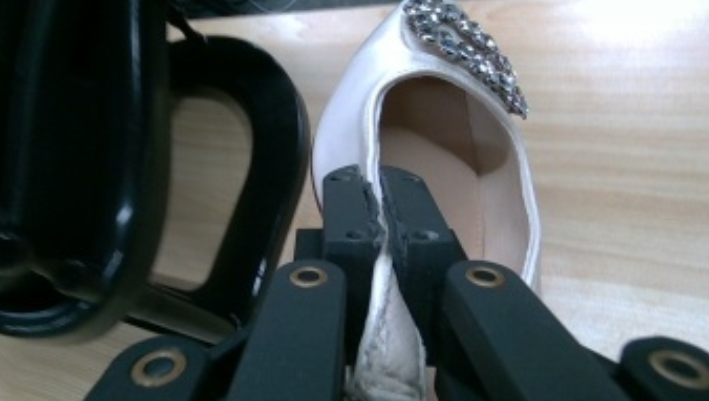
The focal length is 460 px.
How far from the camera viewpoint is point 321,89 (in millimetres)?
335

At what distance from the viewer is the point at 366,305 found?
0.084m

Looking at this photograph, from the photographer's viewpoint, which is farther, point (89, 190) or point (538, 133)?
point (538, 133)

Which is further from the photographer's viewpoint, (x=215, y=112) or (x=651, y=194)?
(x=215, y=112)

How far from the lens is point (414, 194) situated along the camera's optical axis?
0.325 ft

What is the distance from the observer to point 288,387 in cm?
5.3

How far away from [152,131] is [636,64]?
26.1cm

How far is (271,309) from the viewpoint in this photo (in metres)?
0.066

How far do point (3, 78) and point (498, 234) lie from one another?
7.18 inches

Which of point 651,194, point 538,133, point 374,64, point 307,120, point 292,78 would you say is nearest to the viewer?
point 374,64

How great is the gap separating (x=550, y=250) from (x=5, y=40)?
0.248 metres

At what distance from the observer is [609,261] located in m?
0.222

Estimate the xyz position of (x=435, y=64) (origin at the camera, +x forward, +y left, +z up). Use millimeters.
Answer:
(142, -25, 43)

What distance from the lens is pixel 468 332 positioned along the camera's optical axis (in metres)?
0.068

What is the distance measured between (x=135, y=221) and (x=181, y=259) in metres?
0.142

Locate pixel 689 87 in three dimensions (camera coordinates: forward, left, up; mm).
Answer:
(247, -178, 60)

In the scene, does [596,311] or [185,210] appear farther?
[185,210]

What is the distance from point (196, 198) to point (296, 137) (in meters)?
0.089

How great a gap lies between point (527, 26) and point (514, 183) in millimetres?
183

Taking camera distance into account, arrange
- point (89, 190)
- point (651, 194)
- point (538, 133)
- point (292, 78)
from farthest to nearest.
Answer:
point (292, 78) > point (538, 133) > point (651, 194) > point (89, 190)

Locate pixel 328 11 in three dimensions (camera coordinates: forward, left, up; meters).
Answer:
(0.374, 0.022, 0.158)

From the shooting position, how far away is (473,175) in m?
0.176

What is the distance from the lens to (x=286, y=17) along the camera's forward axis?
1.275 ft
